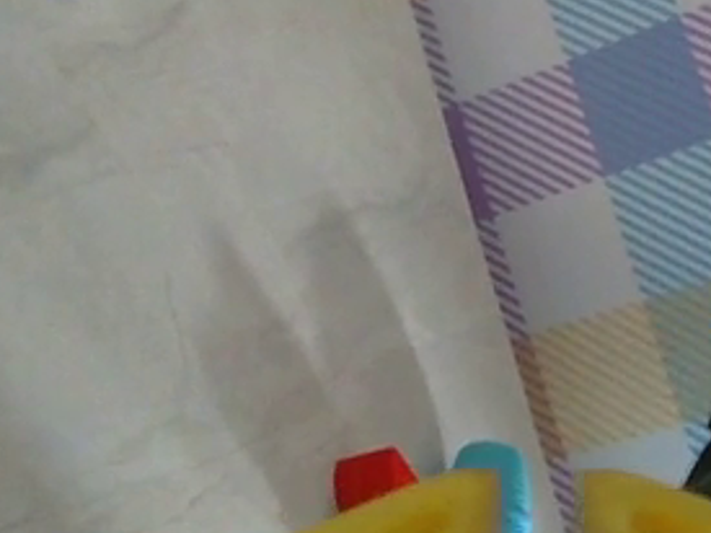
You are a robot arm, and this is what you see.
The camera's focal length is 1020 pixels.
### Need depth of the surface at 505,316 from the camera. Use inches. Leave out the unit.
28.9

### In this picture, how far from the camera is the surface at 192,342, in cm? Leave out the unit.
42.9

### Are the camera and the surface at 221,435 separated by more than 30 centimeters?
yes

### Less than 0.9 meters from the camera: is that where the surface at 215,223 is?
yes

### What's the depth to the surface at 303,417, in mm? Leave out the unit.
473

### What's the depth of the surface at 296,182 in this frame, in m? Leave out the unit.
0.518

